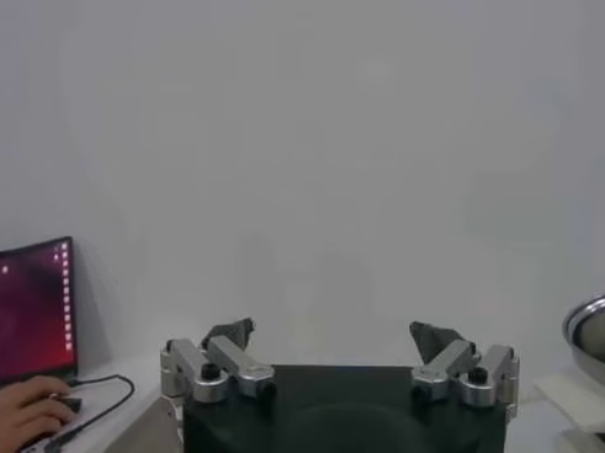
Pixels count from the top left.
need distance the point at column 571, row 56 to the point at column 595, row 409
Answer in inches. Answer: That's roughly 21.4 inches.
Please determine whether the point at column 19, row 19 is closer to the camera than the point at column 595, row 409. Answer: Nope
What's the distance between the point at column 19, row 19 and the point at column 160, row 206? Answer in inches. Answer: Somewhere around 18.1 inches.
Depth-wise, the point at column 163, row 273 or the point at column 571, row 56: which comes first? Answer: The point at column 571, row 56 is in front.
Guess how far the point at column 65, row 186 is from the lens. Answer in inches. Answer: 30.8 inches.
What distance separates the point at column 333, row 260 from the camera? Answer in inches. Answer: Its depth is about 27.2 inches.
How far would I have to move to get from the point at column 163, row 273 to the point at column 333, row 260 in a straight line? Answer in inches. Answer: Around 12.3 inches, point to point.
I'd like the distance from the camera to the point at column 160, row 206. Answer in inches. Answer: Maybe 29.4 inches.
